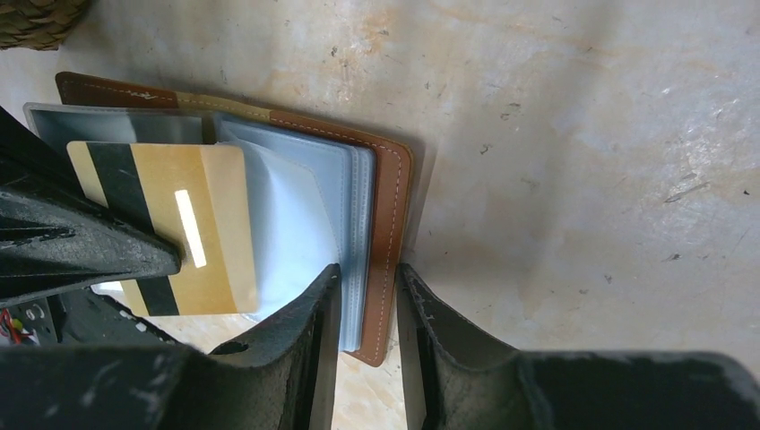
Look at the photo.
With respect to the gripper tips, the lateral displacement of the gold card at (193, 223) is 68 millimetres to the left.
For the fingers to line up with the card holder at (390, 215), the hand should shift 8 millimetres to the right.
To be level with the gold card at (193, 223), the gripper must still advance 13 millimetres.
